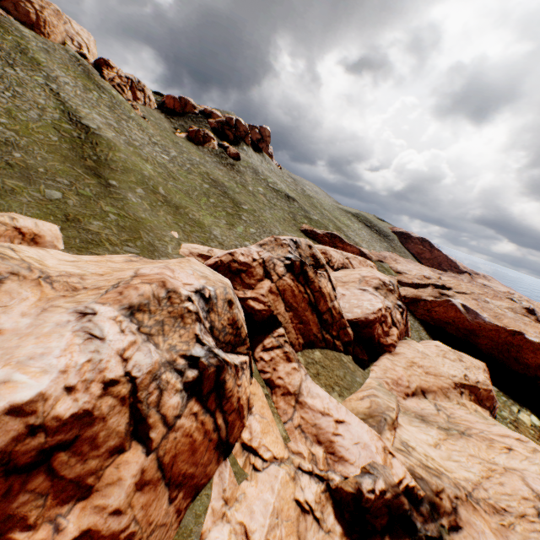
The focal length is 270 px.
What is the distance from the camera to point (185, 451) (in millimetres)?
11234

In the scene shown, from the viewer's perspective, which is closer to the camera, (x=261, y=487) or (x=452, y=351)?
(x=261, y=487)

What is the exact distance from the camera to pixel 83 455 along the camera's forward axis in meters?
8.57

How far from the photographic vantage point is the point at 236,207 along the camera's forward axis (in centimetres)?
4375

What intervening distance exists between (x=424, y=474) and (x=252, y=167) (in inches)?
2420

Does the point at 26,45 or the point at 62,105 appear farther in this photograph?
the point at 26,45

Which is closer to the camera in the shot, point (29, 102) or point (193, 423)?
point (193, 423)

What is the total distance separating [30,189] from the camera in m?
21.9

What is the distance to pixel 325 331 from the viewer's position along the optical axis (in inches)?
1056

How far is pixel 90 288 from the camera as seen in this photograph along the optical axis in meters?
14.0

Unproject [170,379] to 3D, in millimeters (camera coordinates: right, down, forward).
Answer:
(-4056, 4471, 11047)

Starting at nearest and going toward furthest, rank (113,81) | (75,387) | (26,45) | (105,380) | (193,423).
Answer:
(75,387) → (105,380) → (193,423) → (26,45) → (113,81)

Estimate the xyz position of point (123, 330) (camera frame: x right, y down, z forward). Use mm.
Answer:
(-6112, 2519, 11273)

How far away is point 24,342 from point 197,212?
2755 centimetres

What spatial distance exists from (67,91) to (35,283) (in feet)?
121

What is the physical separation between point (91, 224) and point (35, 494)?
2005 centimetres

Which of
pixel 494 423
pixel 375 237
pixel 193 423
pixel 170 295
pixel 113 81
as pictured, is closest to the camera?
pixel 193 423

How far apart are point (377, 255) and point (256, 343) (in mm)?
49345

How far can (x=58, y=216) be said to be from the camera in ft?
70.6

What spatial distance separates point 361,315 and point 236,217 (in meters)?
22.8

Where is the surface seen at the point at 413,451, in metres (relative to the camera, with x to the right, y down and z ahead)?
(10.01, 12.73, 18.91)

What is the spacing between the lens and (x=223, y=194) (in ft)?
148

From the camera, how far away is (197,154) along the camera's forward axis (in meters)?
54.5
